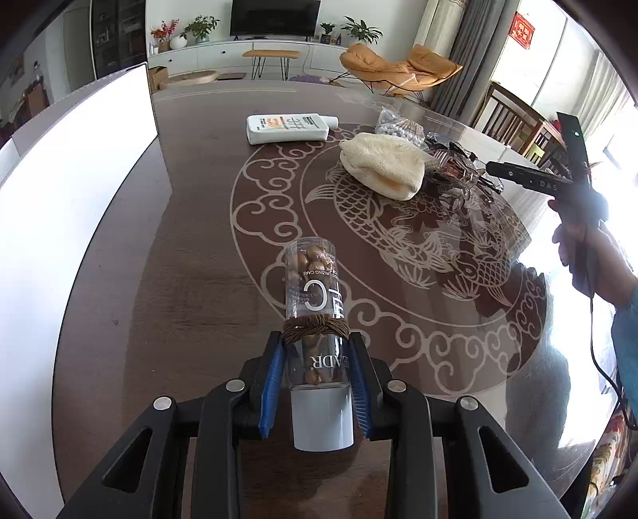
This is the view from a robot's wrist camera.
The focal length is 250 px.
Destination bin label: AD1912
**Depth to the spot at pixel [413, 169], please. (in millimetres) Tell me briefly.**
Depth: 179 millimeters.

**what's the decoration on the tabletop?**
It has a fish design inside a ring of pale scrollwork.

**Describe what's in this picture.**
A gripper with blue-lined jaws closes around a clear container of brown balls on a glossy dark table, with a white bottle and a cream cloth item behind it and a hand holding a black device at right.

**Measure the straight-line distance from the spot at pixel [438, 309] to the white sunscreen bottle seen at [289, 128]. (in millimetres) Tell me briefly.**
Roughly 219 millimeters in a straight line.

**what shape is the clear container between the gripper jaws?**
Tall cylinder

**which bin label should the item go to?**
It should go to the bin labelled AD1912.

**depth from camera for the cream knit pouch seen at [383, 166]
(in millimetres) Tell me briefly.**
The depth is 174 millimeters.

